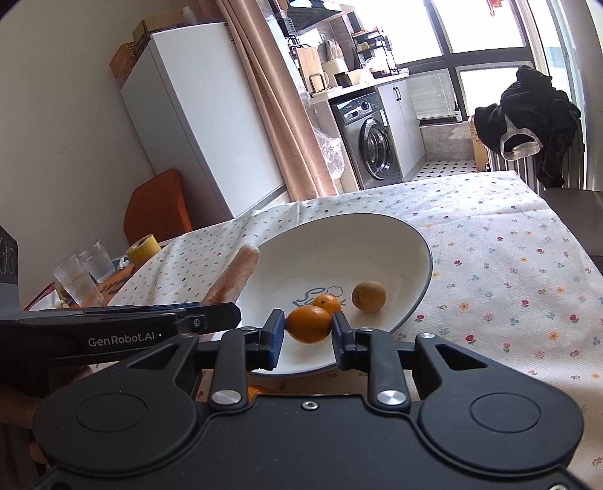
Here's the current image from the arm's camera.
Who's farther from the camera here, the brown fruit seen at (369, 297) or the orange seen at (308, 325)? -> the brown fruit
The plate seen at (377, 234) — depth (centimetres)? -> approx. 27.5cm
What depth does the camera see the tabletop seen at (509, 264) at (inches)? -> approx. 8.1in
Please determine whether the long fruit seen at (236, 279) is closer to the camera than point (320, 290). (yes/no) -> yes
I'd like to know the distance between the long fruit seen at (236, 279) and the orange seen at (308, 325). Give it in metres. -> approx. 0.084m
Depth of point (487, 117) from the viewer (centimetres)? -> approx. 81.5cm
